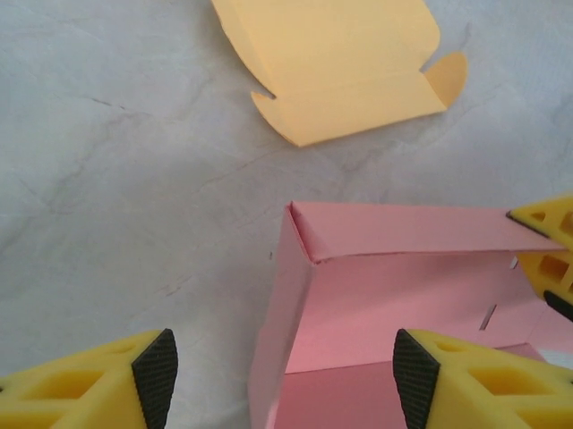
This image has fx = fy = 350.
gripper lateral delta to the pink paper box seen at (385, 295):
Right 5.2 cm
gripper advance to level with the pink paper box seen at (385, 295):
7.5 cm
